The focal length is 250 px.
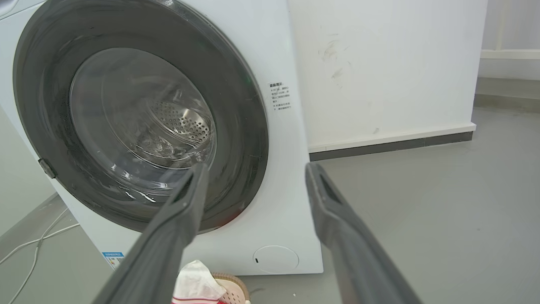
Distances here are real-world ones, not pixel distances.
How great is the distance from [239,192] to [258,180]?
1.94 inches

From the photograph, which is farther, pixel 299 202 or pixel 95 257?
pixel 95 257

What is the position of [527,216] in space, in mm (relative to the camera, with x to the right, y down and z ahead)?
(718, 179, 710)

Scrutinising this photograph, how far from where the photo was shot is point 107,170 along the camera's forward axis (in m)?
0.536

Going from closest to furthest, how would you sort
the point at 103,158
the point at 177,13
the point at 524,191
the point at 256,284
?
the point at 177,13
the point at 103,158
the point at 256,284
the point at 524,191

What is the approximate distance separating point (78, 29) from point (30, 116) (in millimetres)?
217

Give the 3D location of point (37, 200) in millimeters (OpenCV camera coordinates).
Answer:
(-1174, 242, 1144)

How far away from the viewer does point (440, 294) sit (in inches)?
22.74

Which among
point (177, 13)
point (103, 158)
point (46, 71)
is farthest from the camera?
point (103, 158)

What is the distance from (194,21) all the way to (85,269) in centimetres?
94.8

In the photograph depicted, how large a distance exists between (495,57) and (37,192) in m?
2.475

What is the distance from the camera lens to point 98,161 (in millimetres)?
526

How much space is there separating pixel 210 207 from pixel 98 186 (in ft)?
0.856

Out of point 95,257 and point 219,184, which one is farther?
point 95,257

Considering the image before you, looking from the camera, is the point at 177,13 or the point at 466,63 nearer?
the point at 177,13

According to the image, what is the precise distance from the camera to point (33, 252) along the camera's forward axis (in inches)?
37.45

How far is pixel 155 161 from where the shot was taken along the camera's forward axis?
1.868 feet

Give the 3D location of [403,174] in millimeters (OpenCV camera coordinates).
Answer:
(496, 83, 968)

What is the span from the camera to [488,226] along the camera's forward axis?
0.708m

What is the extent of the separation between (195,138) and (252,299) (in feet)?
1.448

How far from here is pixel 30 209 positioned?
43.49 inches

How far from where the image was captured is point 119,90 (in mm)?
470

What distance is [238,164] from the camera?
0.447 m
